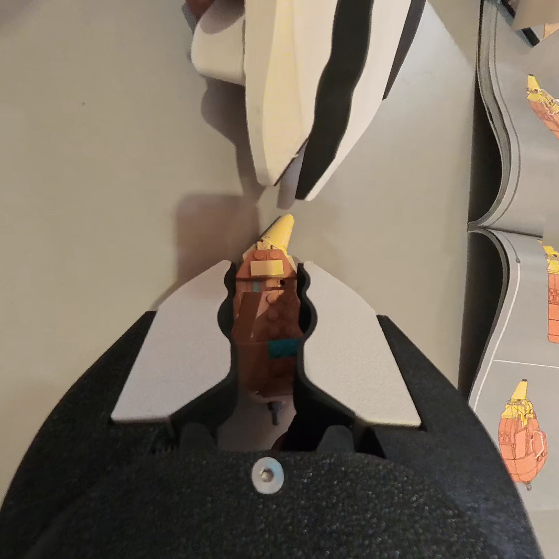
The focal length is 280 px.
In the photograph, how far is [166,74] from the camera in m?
0.16

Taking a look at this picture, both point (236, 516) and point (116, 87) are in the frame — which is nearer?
point (236, 516)

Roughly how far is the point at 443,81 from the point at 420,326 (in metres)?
0.17

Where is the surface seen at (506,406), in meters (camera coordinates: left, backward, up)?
(-0.144, -0.182, -0.081)

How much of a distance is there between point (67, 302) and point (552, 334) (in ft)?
0.92

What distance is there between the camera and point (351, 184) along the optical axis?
0.18m

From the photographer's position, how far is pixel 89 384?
6.7 centimetres

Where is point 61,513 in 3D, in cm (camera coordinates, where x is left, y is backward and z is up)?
(3.8, -4.6, -4.0)

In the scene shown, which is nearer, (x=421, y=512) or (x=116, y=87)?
(x=421, y=512)

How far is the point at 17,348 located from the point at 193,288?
0.360 ft

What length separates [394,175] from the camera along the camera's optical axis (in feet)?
0.61

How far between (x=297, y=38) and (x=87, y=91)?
0.451 feet

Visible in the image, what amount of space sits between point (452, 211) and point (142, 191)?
7.84 inches

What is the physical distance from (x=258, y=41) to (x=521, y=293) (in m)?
0.19

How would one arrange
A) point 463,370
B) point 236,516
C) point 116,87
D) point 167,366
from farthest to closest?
1. point 463,370
2. point 116,87
3. point 167,366
4. point 236,516

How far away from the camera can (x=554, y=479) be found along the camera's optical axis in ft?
0.63

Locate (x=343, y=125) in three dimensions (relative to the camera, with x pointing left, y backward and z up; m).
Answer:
(-0.025, -0.112, 0.061)

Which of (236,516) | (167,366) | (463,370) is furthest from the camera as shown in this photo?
(463,370)

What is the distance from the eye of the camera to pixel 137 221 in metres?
0.15

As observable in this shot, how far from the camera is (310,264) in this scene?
124 mm

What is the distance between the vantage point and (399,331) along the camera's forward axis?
0.295 ft

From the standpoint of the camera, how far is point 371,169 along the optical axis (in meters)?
0.18
